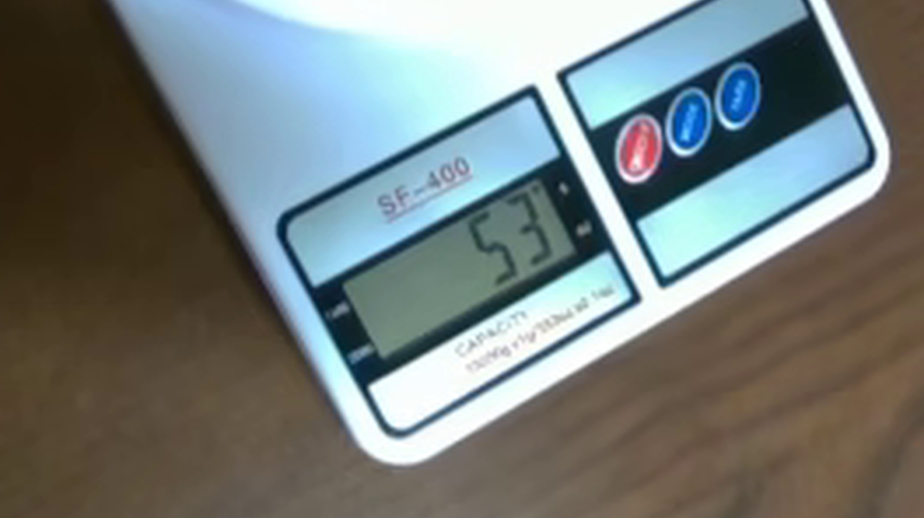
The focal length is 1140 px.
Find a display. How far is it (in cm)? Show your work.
Position in the image: (502, 243)
Endpoints: (363, 321), (556, 215)
Size in pixels = sqrt((556 - 363)**2 + (321 - 215)**2) = 220 px
Real size ~ 5.0 cm
Distance from the camera = focal length * real size / size in pixels = 1140 * 5.0 / 220 = 25.9 cm
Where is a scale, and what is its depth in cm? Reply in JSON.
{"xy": [516, 99], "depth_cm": 25.5}
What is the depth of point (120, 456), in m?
0.252
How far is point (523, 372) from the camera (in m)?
0.256
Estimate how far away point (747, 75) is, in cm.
27.0
